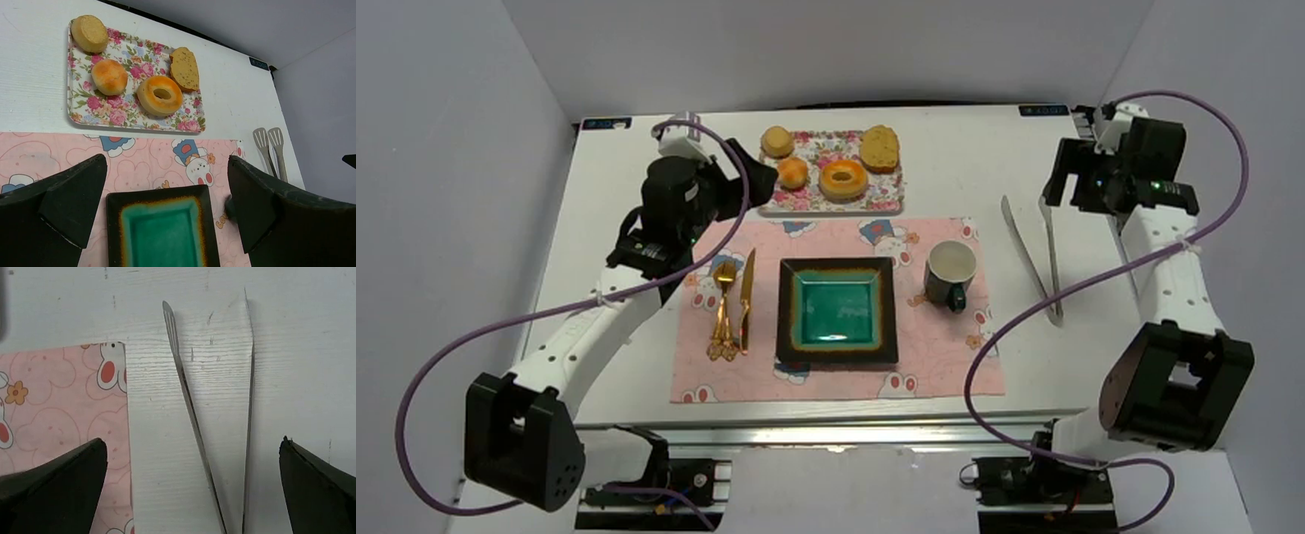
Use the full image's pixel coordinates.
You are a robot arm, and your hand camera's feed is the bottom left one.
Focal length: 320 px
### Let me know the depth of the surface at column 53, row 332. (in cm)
37.3 cm

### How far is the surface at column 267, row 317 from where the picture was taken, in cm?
33.0 cm

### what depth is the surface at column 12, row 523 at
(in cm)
8.0 cm

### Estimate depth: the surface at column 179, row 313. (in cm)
34.7 cm

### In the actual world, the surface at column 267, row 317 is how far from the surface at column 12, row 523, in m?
0.305 m

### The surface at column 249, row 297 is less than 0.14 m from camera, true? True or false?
false

